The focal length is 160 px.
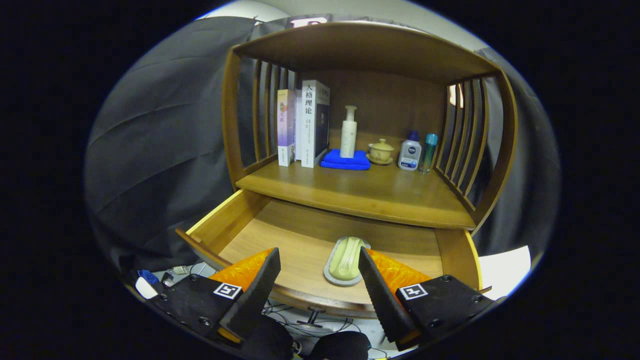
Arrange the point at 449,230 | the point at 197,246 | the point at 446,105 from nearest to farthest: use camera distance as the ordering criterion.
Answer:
the point at 197,246, the point at 449,230, the point at 446,105

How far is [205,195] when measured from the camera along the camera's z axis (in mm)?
786

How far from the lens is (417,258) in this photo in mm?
277

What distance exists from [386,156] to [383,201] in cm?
21.8

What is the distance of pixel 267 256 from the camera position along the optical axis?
0.117m

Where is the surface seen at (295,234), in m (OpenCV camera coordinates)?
(-0.065, 0.126, 0.356)

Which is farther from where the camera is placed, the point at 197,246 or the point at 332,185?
the point at 332,185

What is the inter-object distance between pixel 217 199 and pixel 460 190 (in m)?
1.149

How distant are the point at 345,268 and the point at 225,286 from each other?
221 millimetres

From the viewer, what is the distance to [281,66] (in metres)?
0.371

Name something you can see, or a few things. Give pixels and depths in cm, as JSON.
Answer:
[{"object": "folded blue cloth", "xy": [346, 161], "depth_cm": 42.9}, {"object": "wooden drawer", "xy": [300, 235], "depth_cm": 35.5}, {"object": "wooden cabinet", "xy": [365, 75], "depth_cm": 40.9}, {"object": "lidded teacup", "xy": [381, 151], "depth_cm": 44.4}, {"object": "shallow grey dish", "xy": [330, 277], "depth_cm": 24.5}, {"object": "pump bottle", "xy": [348, 132], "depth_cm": 44.2}]

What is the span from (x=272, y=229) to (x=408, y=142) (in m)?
0.454

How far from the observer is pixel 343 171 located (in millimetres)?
417

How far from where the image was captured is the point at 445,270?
8.84 inches

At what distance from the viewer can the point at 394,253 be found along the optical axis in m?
0.299

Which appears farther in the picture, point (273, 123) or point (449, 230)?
point (273, 123)

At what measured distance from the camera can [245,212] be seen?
36.2 cm

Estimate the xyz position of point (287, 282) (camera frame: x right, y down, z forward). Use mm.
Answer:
(-66, 197, 243)
